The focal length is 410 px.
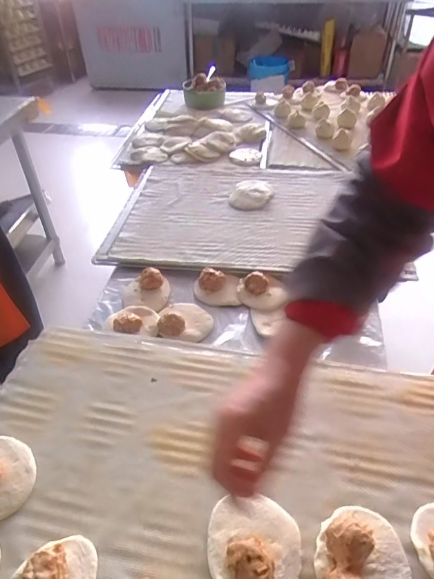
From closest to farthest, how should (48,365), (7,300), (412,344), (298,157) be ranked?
(48,365)
(7,300)
(298,157)
(412,344)

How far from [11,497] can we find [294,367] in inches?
12.97

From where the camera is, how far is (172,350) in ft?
1.917

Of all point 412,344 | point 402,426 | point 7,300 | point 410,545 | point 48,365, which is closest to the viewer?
point 410,545

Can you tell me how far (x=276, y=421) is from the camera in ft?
1.279

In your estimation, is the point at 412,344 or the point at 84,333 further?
the point at 412,344

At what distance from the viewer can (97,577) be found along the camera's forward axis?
38.5cm

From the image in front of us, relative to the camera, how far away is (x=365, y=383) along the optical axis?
1.804ft

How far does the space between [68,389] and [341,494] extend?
14.10 inches

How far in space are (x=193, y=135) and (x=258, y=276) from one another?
0.642m

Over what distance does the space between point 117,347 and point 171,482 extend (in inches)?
8.46

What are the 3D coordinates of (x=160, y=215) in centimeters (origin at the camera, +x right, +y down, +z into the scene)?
(-12.7, -16.6, 93.2)

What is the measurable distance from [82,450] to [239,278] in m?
0.403

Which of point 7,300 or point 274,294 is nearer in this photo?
point 274,294

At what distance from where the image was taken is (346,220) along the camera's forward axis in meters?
0.414

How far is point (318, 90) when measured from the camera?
4.568 feet

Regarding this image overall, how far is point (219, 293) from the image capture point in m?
0.746

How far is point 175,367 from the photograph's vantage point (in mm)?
566

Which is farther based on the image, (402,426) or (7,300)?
(7,300)

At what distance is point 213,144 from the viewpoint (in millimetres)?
1148

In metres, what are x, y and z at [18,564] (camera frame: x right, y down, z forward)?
(-0.190, 0.263, 0.397)

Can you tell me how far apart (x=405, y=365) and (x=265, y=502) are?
5.592ft

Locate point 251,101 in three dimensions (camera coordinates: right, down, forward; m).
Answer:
(0.120, -0.645, 1.417)
